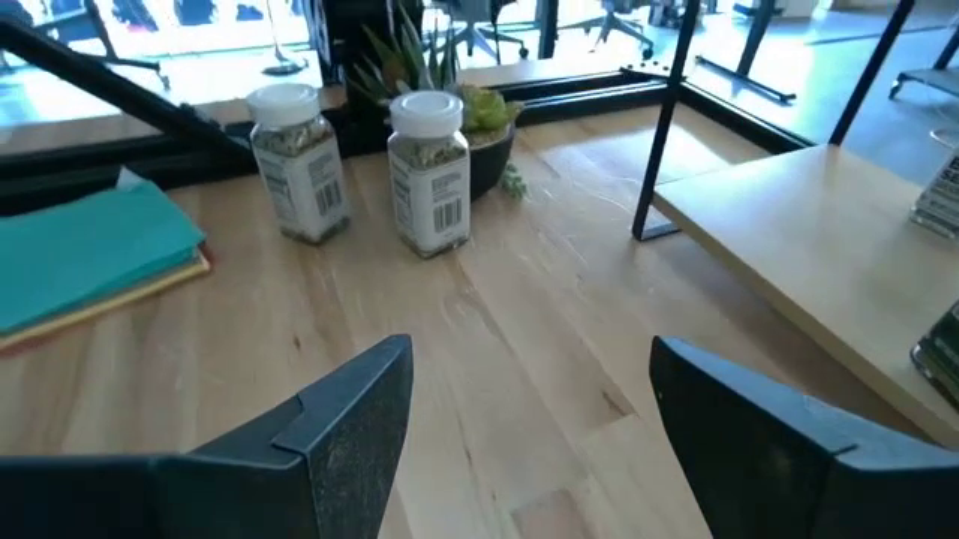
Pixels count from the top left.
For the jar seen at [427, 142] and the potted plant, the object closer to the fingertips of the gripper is the jar.
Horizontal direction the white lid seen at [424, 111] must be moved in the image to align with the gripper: right.
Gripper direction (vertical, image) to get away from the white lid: down.
